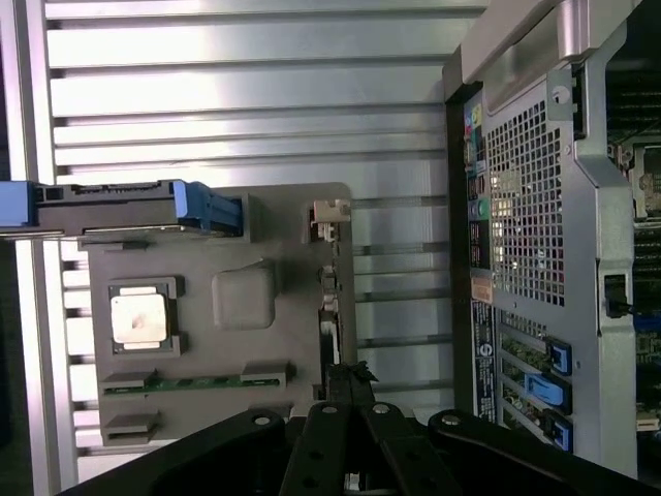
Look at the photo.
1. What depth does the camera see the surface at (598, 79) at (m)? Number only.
0.193
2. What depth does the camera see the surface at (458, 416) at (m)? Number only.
0.095
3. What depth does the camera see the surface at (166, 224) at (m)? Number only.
0.186
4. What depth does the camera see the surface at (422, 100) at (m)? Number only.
0.342
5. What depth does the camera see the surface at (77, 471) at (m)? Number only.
0.346
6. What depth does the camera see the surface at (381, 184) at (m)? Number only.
0.344
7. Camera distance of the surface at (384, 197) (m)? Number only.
0.345
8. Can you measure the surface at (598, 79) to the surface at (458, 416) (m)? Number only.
0.185
